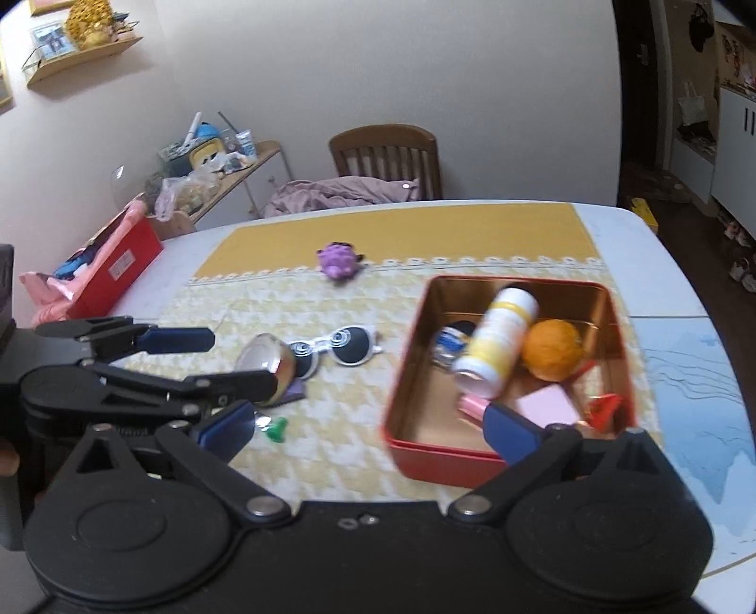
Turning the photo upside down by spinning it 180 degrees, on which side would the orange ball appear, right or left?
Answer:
left
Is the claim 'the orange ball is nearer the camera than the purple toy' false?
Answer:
no
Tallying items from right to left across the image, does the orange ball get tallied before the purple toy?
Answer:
yes
